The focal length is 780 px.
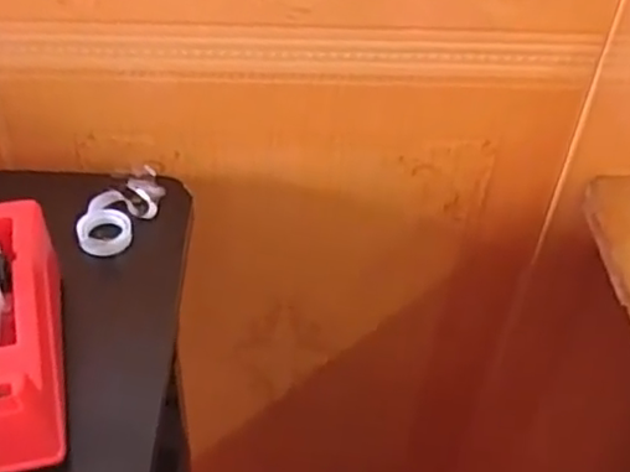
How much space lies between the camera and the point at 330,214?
69.2 centimetres

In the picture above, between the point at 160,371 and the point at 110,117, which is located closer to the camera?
the point at 160,371

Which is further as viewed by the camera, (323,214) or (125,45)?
(323,214)

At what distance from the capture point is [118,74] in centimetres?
59.0

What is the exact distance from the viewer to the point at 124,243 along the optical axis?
1.777 feet

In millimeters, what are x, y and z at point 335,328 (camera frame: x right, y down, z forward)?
(21, 96, 797)

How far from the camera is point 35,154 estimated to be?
0.626 metres

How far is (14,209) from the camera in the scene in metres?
0.462

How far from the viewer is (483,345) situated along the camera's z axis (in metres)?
0.833

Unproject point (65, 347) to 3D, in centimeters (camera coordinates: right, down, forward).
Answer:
(-15.2, 6.8, 46.8)

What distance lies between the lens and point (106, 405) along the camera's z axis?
0.441 meters

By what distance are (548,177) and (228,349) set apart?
1.188 ft

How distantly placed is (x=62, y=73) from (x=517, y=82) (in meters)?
0.343

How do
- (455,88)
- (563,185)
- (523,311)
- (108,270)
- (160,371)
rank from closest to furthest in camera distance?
(160,371)
(108,270)
(455,88)
(563,185)
(523,311)

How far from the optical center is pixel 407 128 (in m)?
0.620

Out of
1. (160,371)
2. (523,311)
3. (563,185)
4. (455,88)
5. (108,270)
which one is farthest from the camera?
(523,311)

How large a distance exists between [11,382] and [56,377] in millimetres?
57

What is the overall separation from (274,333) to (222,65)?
0.292 meters

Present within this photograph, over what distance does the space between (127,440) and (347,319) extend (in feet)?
1.271

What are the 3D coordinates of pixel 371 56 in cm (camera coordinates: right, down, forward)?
(4.1, -13.2, 57.8)

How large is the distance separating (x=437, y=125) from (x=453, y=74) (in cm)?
4.6

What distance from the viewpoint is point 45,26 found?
21.77 inches

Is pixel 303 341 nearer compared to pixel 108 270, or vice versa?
pixel 108 270
